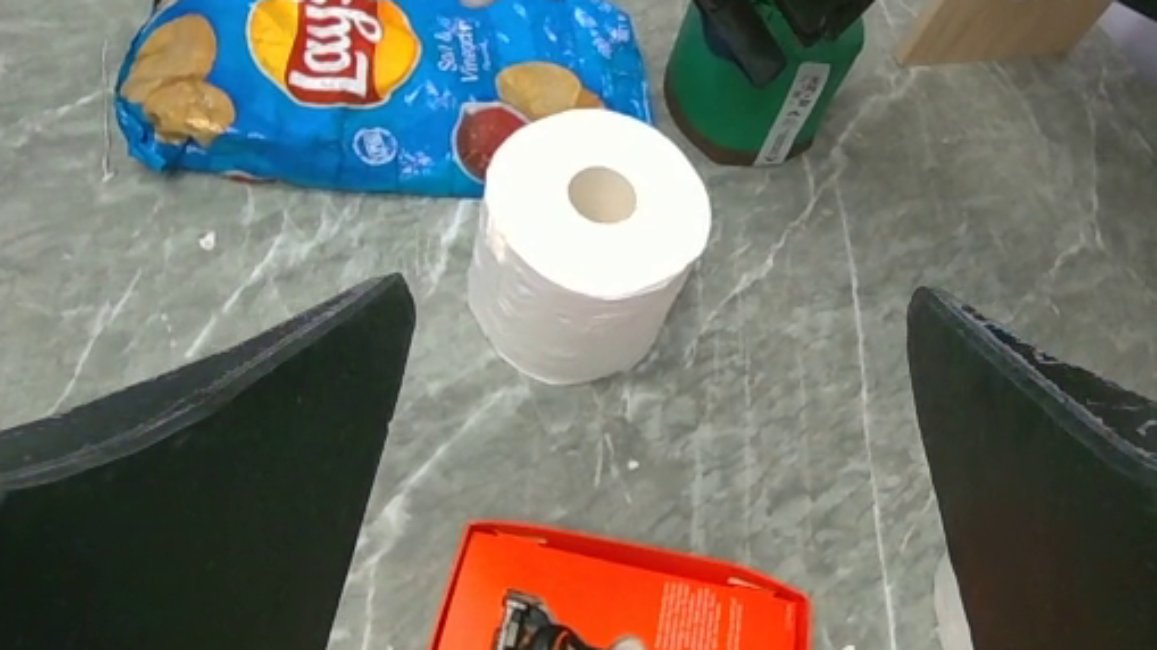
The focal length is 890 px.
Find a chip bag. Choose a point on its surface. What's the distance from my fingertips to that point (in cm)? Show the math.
Where the fingertips would meet: at (654, 305), depth: about 14.9 cm
Chip bag: at (276, 73), depth: about 50.1 cm
Ahead = object depth - fingertip depth = 50.1 - 14.9 = 35.2 cm
Right of the fingertips: about -22.8 cm
Down from the fingertips: about -8.8 cm
Total distance = sqrt(ahead^2 + right^2 + down^2) = sqrt(35.2^2 + (-22.8)^2 + (-8.8)^2) = 42.9 cm
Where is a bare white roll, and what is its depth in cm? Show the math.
Position in the image: (594, 210)
Opposite edges: (513, 364), (641, 123)
Apparent span = sqrt((641 - 513)^2 + (364 - 123)^2) = 273 px
Actual span: about 14.5 cm
Depth = focal length * actual span / apparent span = 890 * 14.5 / 273 = 47.3 cm
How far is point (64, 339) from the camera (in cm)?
42.6
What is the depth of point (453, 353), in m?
0.478
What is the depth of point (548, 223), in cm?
42.2
